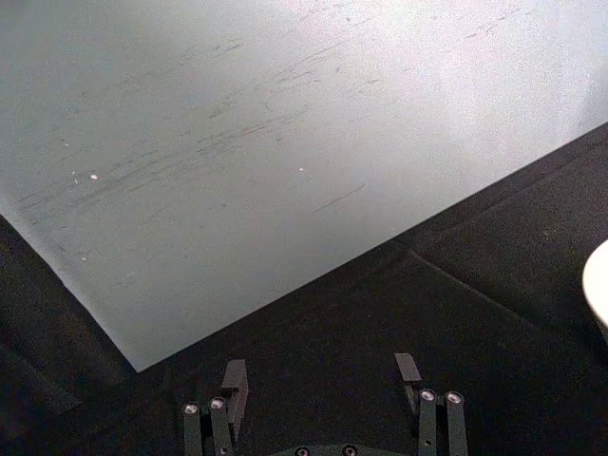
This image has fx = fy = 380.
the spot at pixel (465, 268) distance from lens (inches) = 14.3
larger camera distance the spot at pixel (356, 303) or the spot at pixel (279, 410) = spot at pixel (356, 303)
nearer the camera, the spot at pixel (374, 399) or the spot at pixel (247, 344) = spot at pixel (374, 399)
